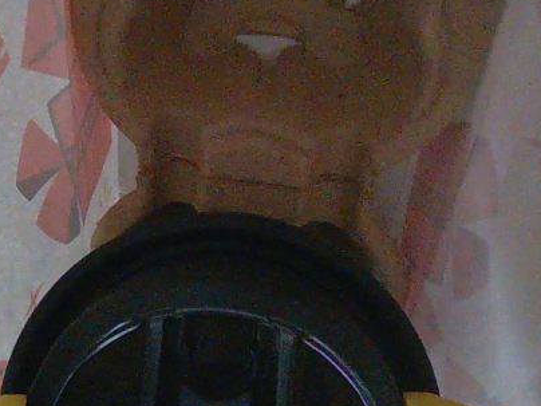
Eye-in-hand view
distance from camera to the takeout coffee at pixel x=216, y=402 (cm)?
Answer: Around 8 centimeters.
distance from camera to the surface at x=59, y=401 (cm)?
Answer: Around 7 centimeters.
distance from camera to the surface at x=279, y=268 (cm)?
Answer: Around 9 centimeters.
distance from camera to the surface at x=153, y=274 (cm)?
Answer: Around 8 centimeters.
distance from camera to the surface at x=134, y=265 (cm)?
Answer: Around 9 centimeters.
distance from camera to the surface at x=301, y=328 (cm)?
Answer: Around 8 centimeters.
